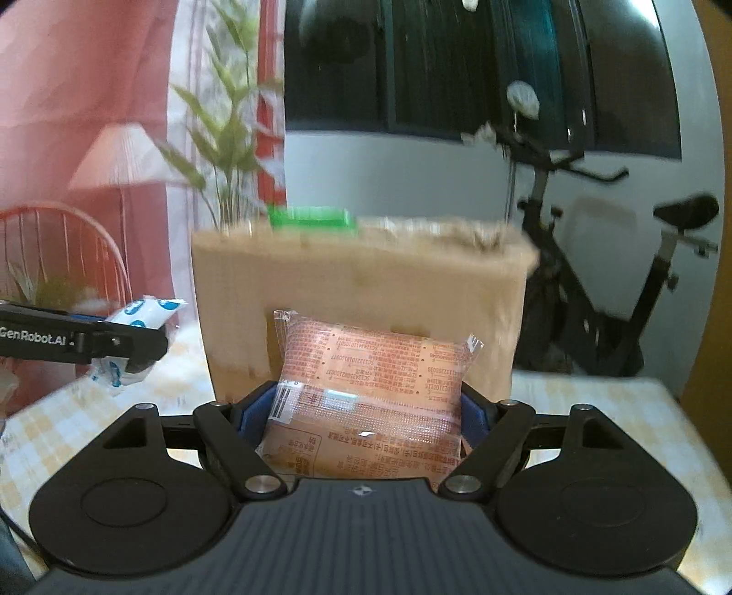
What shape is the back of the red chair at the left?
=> It is a rounded arch.
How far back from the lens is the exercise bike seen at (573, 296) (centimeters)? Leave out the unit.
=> 104.3
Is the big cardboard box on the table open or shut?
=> Open
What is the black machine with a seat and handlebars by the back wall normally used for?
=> Exercising by pedalling
